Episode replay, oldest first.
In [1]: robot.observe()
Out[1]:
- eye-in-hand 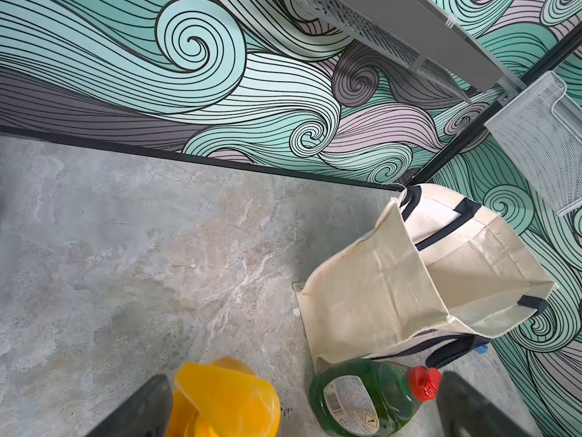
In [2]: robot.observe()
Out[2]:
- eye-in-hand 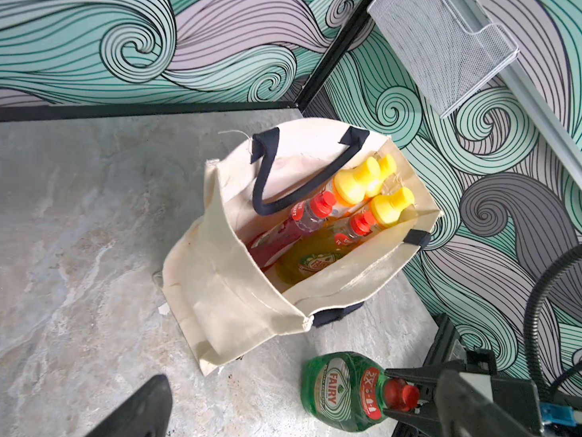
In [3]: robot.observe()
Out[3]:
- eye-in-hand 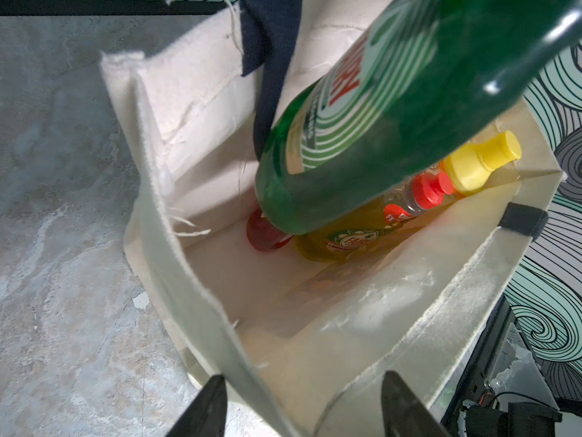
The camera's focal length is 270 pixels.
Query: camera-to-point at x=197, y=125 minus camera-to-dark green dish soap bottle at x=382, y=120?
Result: 2.2 cm.
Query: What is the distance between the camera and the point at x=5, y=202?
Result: 25.4 cm.
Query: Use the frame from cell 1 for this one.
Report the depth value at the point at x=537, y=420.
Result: 63.3 cm.
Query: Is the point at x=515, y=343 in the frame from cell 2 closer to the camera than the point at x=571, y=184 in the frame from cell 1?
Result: No.
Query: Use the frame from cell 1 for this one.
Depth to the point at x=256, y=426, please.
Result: 11.8 cm.
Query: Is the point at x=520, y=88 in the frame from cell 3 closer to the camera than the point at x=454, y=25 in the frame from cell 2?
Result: Yes.
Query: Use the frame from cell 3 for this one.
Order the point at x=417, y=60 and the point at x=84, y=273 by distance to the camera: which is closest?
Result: The point at x=417, y=60.
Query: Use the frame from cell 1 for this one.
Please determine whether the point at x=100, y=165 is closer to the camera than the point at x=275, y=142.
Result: Yes.
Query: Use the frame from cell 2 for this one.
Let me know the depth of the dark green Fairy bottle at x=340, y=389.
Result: 34.9 cm.
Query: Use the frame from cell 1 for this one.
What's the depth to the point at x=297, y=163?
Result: 70.7 cm.
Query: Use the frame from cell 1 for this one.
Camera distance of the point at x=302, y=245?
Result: 55.7 cm.
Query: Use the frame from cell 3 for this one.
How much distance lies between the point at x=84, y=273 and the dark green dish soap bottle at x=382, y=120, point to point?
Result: 29.5 cm.
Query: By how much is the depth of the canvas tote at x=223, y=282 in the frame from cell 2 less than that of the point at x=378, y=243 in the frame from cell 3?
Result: 4.9 cm.
